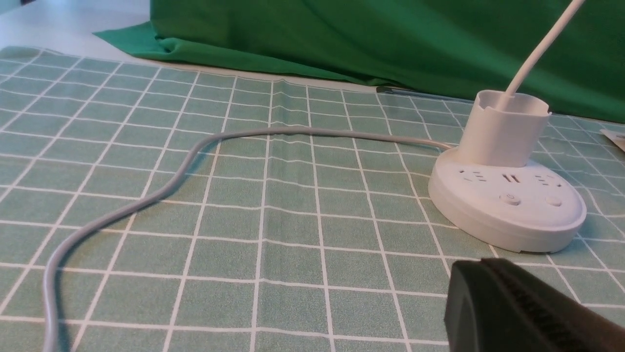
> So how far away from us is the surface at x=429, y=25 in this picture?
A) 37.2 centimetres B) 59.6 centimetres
B)
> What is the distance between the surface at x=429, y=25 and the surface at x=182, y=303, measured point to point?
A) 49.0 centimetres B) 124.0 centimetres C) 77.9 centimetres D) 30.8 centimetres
A)
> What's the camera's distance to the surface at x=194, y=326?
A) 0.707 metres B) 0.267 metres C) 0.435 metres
B)
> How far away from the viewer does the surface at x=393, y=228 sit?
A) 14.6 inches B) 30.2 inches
A)
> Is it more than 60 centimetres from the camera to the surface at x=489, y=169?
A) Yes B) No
B)
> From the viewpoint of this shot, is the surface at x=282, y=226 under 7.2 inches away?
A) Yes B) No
B)
